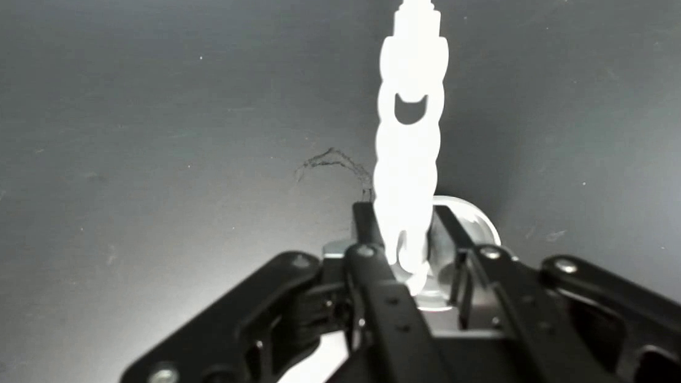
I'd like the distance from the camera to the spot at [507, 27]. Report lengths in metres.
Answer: 0.280
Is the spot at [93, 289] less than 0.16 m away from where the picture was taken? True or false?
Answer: false
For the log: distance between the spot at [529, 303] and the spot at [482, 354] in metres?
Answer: 0.016
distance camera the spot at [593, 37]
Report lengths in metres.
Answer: 0.289
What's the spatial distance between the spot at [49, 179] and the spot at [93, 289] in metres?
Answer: 0.088
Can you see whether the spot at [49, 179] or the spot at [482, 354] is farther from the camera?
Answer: spot at [49, 179]
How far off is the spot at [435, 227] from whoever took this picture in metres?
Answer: 0.161
